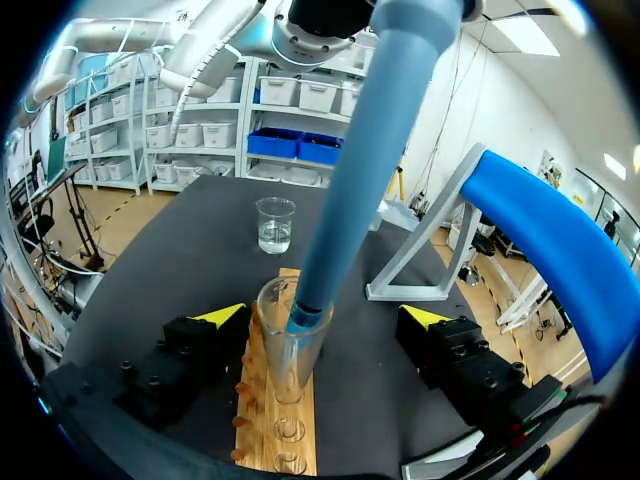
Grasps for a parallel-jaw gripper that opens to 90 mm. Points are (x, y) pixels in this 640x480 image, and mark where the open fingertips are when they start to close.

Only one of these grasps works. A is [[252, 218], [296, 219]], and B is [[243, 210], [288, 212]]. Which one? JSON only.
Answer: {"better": "A", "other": "slips"}

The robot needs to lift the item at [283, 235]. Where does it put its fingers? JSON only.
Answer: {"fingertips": [[249, 219], [299, 222]]}

